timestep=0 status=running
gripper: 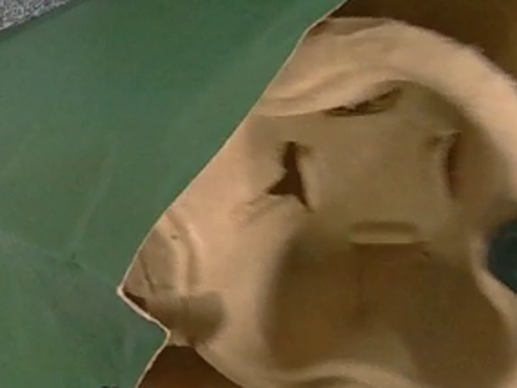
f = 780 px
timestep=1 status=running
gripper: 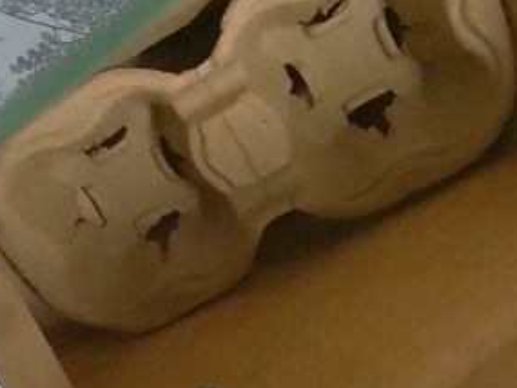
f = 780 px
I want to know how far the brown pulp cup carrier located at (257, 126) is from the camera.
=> 31.7cm
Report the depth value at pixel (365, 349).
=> 24.1cm
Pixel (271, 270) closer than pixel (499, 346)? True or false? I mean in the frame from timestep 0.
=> false
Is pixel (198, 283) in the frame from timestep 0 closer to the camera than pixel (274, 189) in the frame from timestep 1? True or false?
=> true
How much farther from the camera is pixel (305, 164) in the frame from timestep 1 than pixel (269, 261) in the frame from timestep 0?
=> 9.7cm
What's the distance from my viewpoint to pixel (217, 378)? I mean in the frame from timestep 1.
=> 25.9cm
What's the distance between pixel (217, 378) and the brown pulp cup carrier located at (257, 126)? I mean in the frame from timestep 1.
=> 10.6cm
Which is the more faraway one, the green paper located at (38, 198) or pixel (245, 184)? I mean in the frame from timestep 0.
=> pixel (245, 184)
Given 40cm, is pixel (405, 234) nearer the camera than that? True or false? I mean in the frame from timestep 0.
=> true
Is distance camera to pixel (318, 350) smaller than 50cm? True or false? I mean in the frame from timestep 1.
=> true
